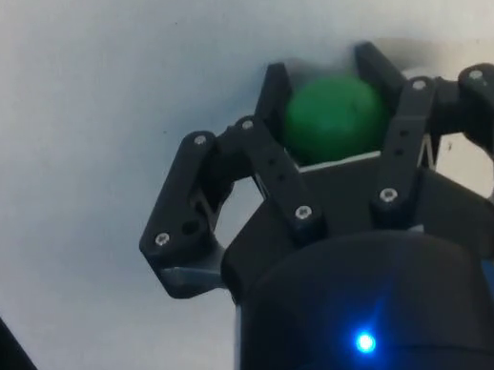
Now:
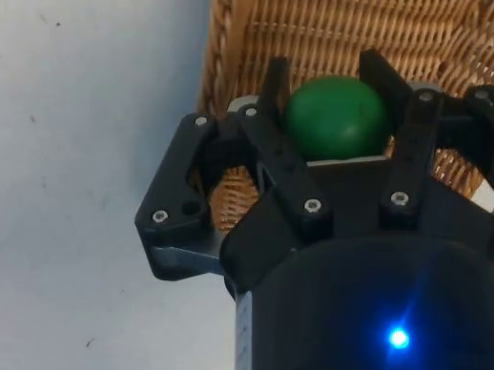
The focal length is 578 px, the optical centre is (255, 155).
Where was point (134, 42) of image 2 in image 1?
out of view
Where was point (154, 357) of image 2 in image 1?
out of view
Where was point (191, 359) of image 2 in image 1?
out of view
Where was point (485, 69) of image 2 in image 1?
out of view
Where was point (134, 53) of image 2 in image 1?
out of view
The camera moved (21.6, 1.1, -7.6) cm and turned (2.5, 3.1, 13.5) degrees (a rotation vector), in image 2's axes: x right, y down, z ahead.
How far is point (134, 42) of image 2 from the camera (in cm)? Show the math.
Match in image 1: out of view, so can't triangulate
Depth by eye ≈ 34.0 cm
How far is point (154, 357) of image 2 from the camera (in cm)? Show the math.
Match in image 1: out of view, so can't triangulate
Depth by eye ≈ 55.6 cm
